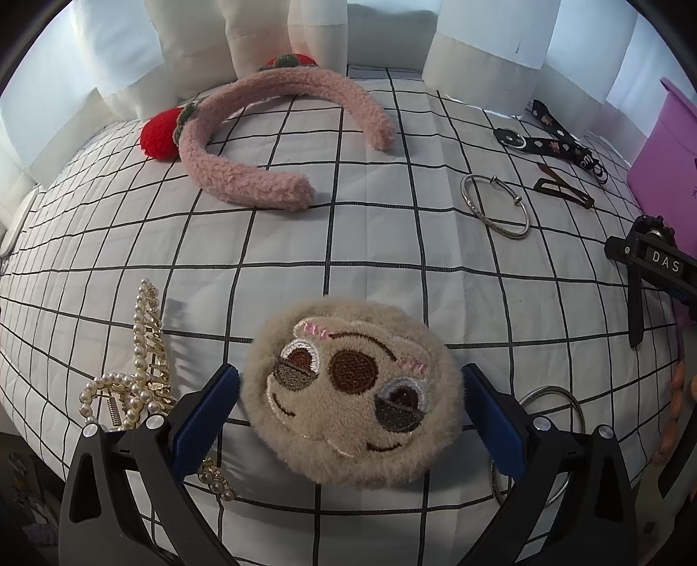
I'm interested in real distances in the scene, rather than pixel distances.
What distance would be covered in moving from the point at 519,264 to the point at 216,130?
0.853ft

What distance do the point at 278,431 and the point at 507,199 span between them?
18.9cm

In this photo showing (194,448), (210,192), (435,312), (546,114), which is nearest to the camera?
(194,448)

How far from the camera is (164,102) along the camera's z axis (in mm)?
214

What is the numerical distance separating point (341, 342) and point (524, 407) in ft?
0.343

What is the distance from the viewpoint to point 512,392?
10.8 cm

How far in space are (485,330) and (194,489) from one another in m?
0.167

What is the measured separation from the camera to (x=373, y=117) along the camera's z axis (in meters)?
0.151

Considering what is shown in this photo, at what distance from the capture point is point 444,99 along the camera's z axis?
20.4 centimetres

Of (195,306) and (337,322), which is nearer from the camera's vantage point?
(337,322)

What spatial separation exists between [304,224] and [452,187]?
96 mm

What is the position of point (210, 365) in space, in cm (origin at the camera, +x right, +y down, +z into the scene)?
(-6.7, 3.6, 11.4)

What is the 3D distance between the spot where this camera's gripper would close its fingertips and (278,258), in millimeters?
63

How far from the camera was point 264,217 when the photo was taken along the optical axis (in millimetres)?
146

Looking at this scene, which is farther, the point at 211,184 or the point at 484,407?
the point at 211,184

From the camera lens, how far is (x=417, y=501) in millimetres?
89

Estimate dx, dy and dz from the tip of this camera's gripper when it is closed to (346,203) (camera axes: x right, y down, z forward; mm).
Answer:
(-1, -84, 17)

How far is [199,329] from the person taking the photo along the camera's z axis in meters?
0.120

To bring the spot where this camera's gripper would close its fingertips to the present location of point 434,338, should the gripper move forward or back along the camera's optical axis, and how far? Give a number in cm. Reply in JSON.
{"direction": "back", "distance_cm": 4.6}

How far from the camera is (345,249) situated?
13.5cm

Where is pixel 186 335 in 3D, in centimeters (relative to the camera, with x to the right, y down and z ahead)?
(-8.4, 2.3, 11.9)

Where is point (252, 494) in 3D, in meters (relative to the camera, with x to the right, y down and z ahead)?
(-0.044, 0.092, 0.089)

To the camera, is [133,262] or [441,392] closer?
[441,392]

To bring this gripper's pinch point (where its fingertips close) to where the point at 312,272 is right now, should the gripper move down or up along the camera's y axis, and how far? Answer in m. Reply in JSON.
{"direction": "up", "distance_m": 0.044}

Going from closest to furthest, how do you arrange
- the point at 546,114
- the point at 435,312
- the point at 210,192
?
the point at 435,312, the point at 210,192, the point at 546,114

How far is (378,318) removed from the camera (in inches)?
3.29

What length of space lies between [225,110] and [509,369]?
27.7 centimetres
